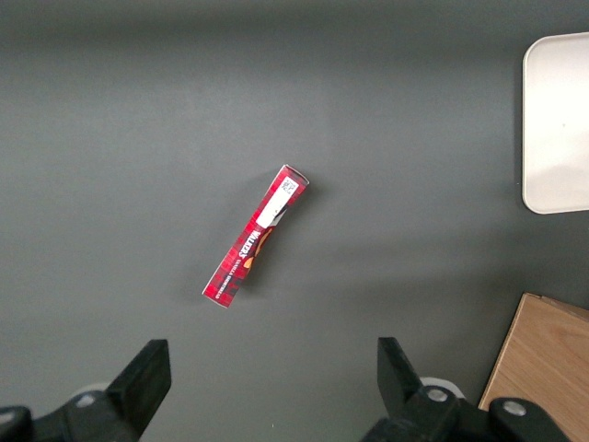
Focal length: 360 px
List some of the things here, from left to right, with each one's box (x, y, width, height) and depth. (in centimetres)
1. red box: [202, 165, 107, 143]; 47.2 cm
2. wooden box: [479, 294, 110, 148]; 51.7 cm
3. white plastic tray: [523, 32, 66, 182]; 54.8 cm

